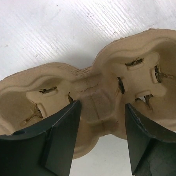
How far off is the brown pulp two-cup carrier seen at (x=166, y=81) from the hand's fingertips (inches)? Tell me briefly. -> 3.2 in in a straight line.
